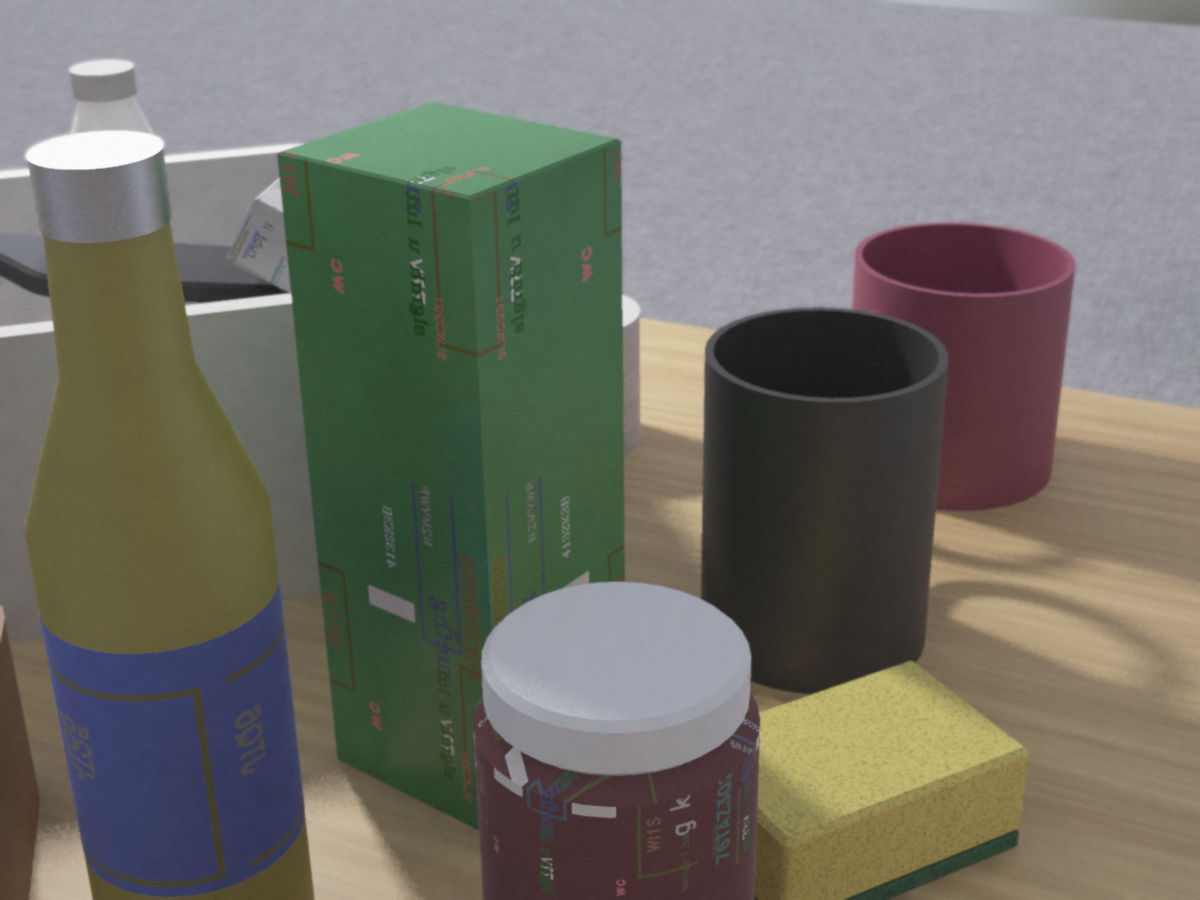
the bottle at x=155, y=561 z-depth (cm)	40
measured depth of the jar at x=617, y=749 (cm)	38
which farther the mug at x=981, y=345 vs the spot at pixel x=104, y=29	spot at pixel x=104, y=29
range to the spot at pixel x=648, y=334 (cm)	89
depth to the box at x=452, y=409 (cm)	47
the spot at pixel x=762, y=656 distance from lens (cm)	59
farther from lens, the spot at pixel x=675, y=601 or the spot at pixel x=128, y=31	spot at pixel x=128, y=31
